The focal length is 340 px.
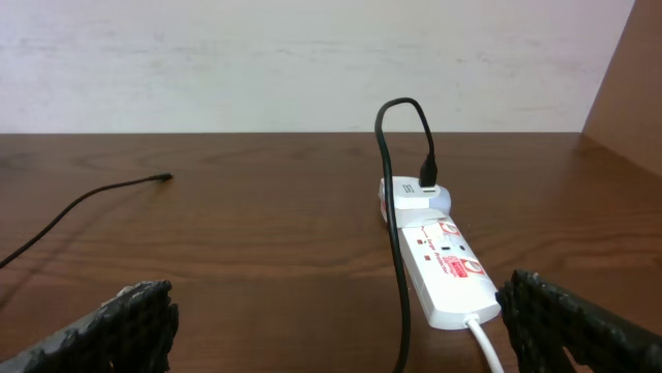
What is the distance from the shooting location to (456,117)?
62.4cm

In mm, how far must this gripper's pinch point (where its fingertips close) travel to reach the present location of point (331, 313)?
207

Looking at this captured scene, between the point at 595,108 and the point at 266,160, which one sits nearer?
the point at 266,160

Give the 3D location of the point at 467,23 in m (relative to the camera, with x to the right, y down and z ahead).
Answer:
(0.225, -0.261, 0.539)

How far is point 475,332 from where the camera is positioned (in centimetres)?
26.0

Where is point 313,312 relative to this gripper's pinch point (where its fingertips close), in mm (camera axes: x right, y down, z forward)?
(-12, 74, 194)

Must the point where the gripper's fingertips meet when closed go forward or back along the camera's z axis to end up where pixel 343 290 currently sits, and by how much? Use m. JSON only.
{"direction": "forward", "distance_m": 0.215}

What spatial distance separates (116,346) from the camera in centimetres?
7.4

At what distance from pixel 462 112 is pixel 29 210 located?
0.67m

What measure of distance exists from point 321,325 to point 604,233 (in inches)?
13.98

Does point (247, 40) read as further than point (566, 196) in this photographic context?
Yes

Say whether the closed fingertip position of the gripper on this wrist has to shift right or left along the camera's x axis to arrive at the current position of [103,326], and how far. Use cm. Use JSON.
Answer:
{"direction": "left", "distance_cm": 4.8}

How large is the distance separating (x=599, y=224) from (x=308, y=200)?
1.177ft

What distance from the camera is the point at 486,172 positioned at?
0.51 metres

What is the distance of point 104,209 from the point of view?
402 millimetres

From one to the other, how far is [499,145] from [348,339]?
0.48 meters

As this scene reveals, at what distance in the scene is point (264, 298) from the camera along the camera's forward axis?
0.30 metres

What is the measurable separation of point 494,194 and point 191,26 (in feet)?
1.67

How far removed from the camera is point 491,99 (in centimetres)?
61.0

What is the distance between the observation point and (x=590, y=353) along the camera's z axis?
0.06m

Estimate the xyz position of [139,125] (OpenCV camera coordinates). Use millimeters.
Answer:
(-333, -104, 588)

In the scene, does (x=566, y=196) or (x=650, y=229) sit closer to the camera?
(x=650, y=229)

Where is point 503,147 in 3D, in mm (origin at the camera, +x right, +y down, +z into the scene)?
(309, -66, 589)

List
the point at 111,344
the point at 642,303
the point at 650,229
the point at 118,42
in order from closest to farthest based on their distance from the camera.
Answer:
the point at 111,344 → the point at 642,303 → the point at 650,229 → the point at 118,42

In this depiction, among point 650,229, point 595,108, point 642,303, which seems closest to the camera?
point 642,303

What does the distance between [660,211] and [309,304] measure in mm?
473

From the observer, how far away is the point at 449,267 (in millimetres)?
300
